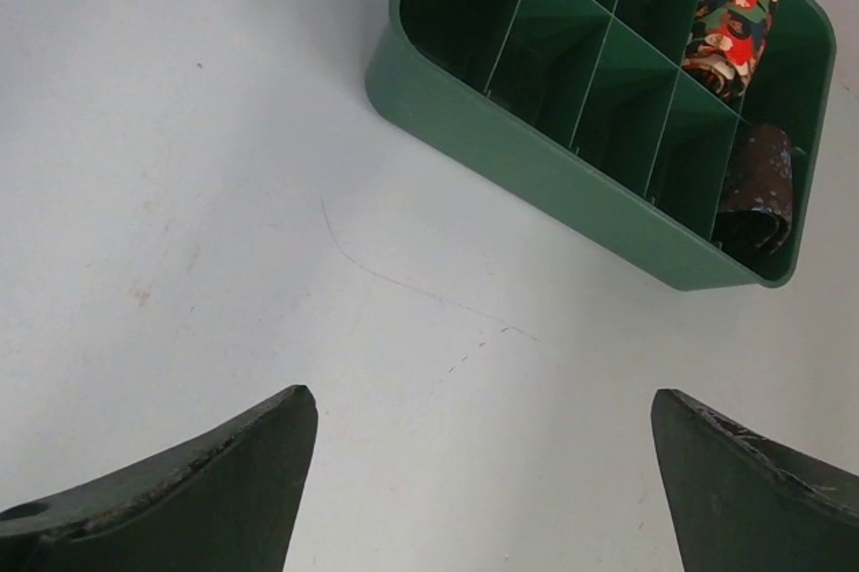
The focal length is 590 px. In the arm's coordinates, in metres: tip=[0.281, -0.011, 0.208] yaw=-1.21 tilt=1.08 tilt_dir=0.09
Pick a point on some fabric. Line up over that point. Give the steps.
Fabric: pixel (735, 60)
Going straight down, the gripper lands at: (320, 404)
Gap right in the image ~ 0.244 m
Gap up in the image ~ 0.224 m
Image right, in the arm's axes = (cos(yaw), sin(yaw)) = (cos(-1.21), sin(-1.21)) = (0.353, -0.936)
Image up, in the arm's axes = (-sin(yaw), cos(yaw)) = (0.936, 0.353)
Move = gap right * image right + gap up * image up = 0.244 * (0.353, -0.936) + 0.224 * (0.936, 0.353) = (0.296, -0.149) m
Goal = tip + move = (0.281, -0.011) + (0.296, -0.149) = (0.577, -0.160) m
Length of the move = sqrt(0.296**2 + (-0.149)**2) = 0.331 m
Lined up already (within 0.02 m)? 0.331 >= 0.02, so no
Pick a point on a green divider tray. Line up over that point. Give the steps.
Green divider tray: pixel (541, 88)
Going straight down, the gripper lands at: (320, 404)
Gap right in the image ~ 0.143 m
Gap up in the image ~ 0.220 m
Image right, in the arm's axes = (cos(yaw), sin(yaw)) = (cos(-1.21), sin(-1.21)) = (0.353, -0.936)
Image up, in the arm's axes = (-sin(yaw), cos(yaw)) = (0.936, 0.353)
Move = gap right * image right + gap up * image up = 0.143 * (0.353, -0.936) + 0.220 * (0.936, 0.353) = (0.256, -0.056) m
Goal = tip + move = (0.281, -0.011) + (0.256, -0.056) = (0.537, -0.067) m
Length of the move = sqrt(0.256**2 + (-0.056)**2) = 0.262 m
Lined up already (within 0.02 m)? 0.262 >= 0.02, so no
